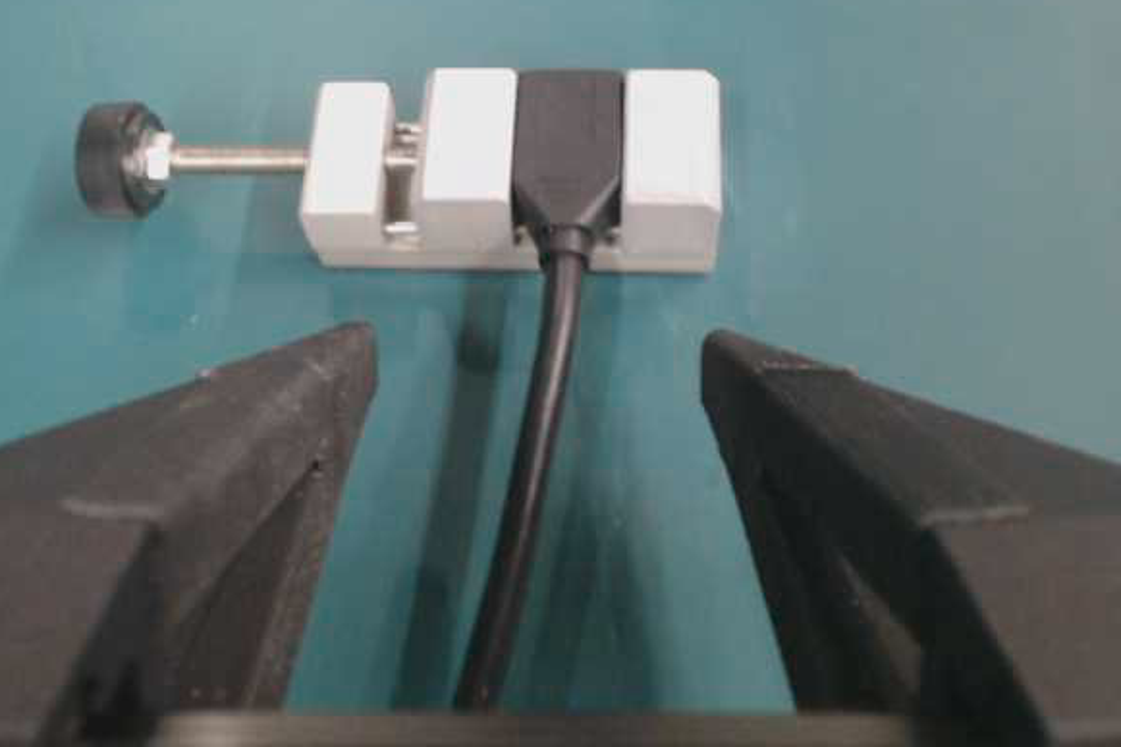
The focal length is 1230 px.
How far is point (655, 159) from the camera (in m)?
0.17
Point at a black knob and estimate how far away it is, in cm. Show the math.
Position in the image: (114, 134)
Edges: (119, 103), (119, 217)
Span in the image = 217 − 103 = 114 px
True span ≈ 1.7 cm
Distance = focal length × true span ÷ span in the image = 1230 × 1.7 ÷ 114 = 18.3 cm
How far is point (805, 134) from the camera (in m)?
0.20
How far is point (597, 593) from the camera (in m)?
0.17
